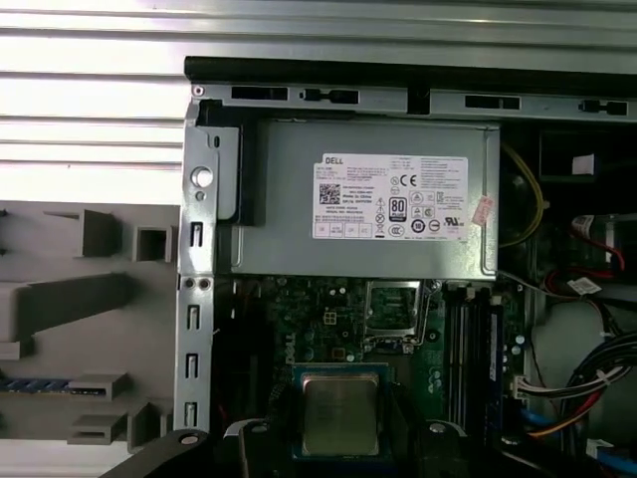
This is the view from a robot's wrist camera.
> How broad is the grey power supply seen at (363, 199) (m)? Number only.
0.109
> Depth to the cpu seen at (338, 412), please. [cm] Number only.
14.8
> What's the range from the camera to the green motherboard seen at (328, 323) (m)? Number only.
0.331
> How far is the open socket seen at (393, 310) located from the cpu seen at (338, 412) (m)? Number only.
0.196
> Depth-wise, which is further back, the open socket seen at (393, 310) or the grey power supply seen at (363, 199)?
open socket
